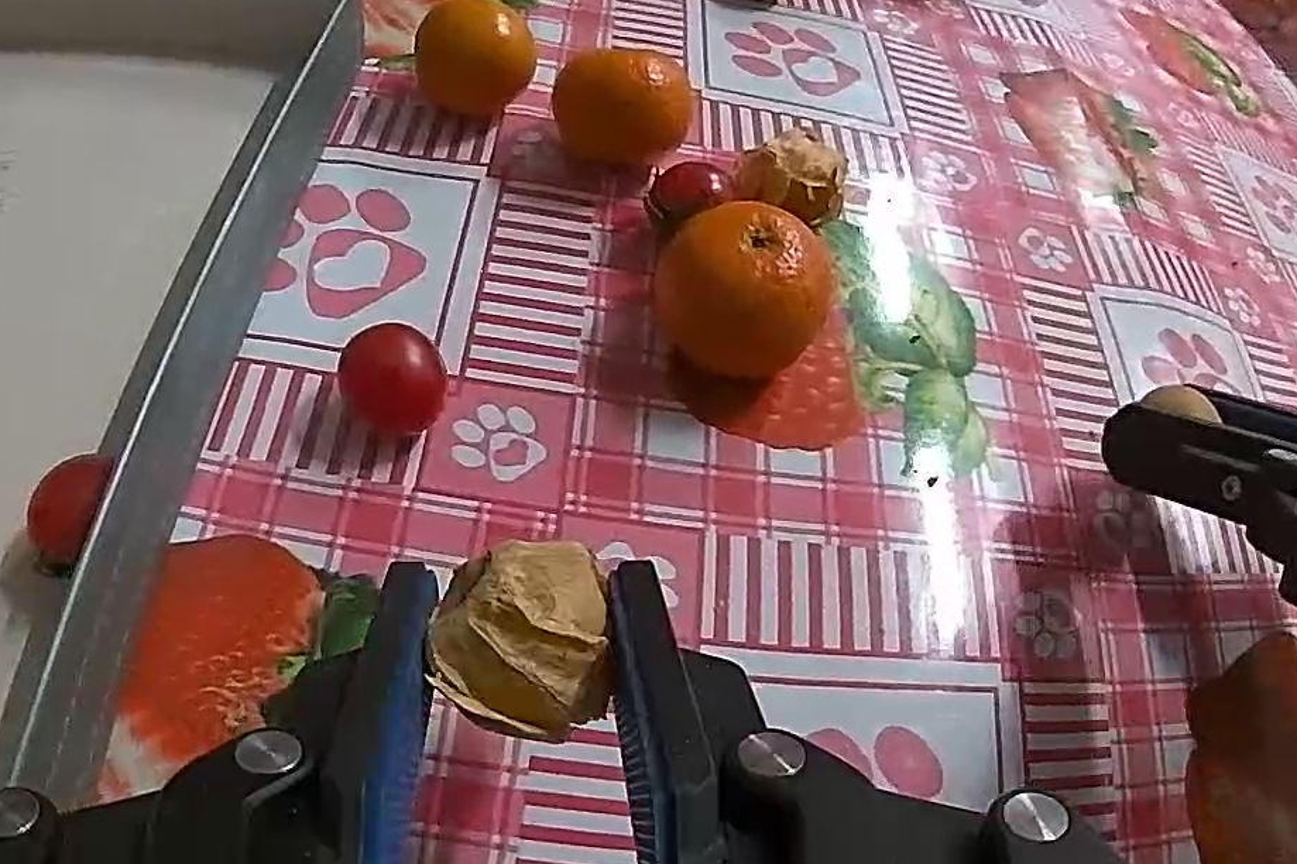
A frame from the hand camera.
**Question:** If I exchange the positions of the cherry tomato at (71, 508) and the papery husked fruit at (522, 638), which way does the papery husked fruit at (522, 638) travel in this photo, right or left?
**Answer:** left

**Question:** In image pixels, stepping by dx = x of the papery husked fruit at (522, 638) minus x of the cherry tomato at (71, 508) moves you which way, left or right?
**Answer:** right

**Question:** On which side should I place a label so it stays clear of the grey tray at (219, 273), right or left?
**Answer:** right

